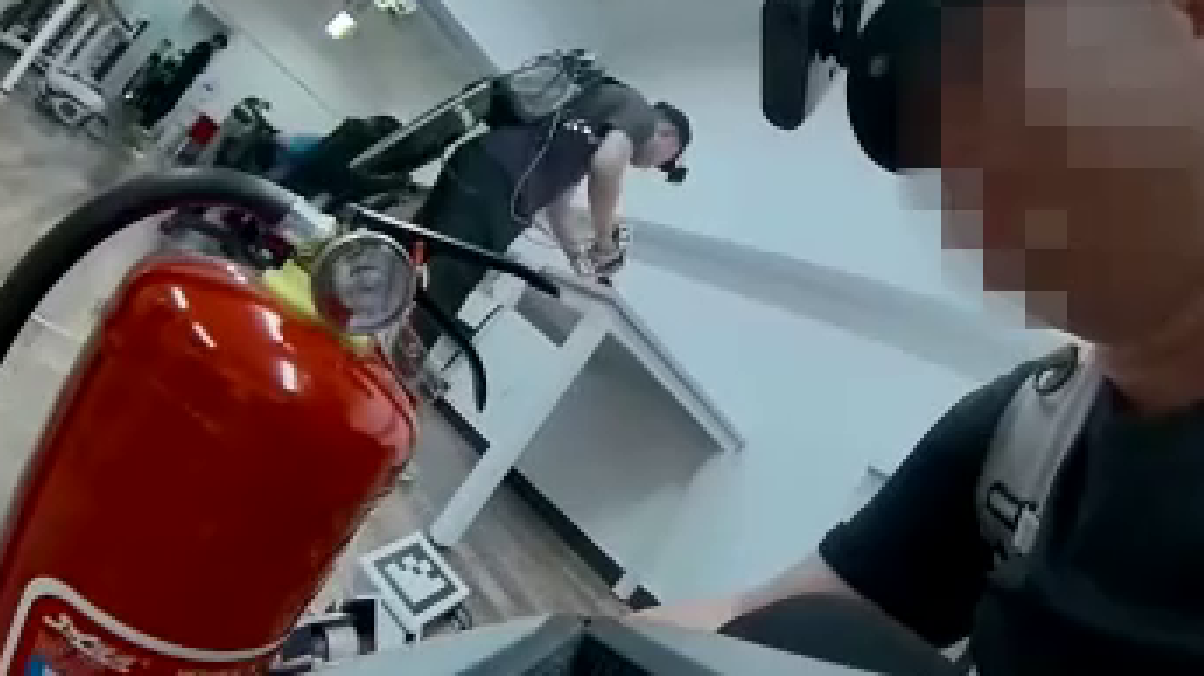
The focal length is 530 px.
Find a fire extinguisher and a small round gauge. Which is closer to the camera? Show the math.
Fire extinguisher: pixel (232, 422), depth ≈ 14.3 cm
Small round gauge: pixel (365, 278), depth ≈ 17.6 cm
Depths: 14.3 < 17.6
Answer: fire extinguisher
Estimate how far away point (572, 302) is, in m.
1.322
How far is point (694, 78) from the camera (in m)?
3.060
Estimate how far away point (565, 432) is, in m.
2.418
